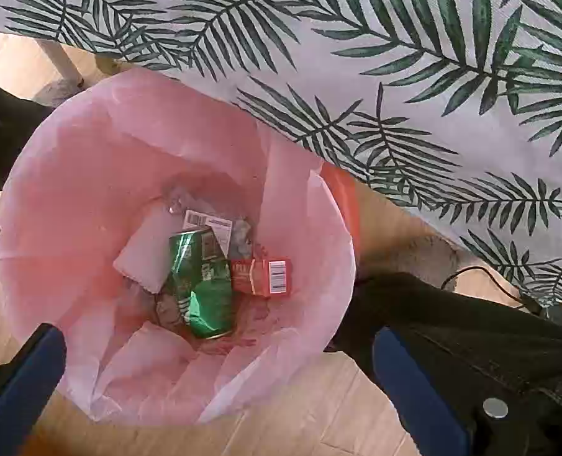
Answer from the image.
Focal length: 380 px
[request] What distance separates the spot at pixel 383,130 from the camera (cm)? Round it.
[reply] 21 cm
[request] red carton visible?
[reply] Yep
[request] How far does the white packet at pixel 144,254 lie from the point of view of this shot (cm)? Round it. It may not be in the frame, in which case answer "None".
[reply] 45 cm
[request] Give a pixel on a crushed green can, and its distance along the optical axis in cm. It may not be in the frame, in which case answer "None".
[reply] 200,285, 45 cm
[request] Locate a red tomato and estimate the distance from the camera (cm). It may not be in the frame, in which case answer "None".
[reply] None
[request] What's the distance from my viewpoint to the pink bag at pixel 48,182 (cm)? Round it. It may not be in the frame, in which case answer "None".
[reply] 29 cm
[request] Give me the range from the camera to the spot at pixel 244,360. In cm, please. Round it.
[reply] 29 cm
